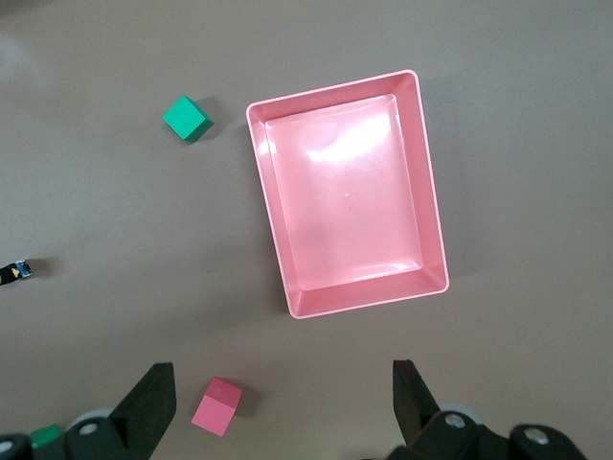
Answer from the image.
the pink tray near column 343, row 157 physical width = 24.6 centimetres.
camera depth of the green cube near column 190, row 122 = 56.6 centimetres.
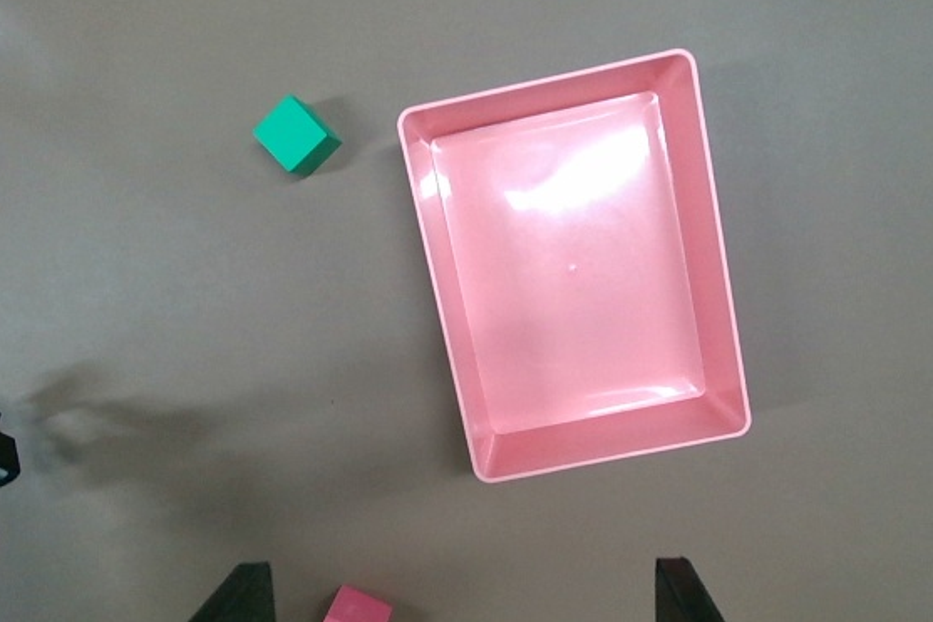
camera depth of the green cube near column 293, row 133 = 56.9 centimetres.
